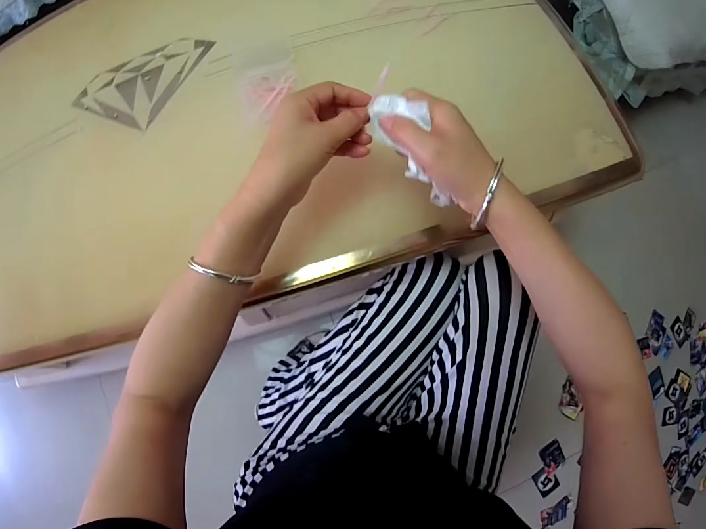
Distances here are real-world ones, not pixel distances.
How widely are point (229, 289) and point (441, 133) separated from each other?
0.21 metres

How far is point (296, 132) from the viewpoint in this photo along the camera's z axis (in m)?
0.29

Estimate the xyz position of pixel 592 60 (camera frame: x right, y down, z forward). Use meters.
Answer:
(0.560, -0.444, 0.711)

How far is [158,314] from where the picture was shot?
300 mm

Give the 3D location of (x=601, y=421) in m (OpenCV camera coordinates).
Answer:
(0.211, 0.133, 0.273)

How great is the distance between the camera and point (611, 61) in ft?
2.36

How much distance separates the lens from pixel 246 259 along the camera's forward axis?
310 mm

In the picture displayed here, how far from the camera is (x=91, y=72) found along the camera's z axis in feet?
1.51

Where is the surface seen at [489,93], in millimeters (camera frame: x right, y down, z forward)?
(178, -211, 458)

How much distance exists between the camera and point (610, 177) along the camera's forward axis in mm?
454

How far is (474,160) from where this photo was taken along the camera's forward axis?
29.5 centimetres

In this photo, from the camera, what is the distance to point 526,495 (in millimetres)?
811

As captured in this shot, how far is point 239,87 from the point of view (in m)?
0.45
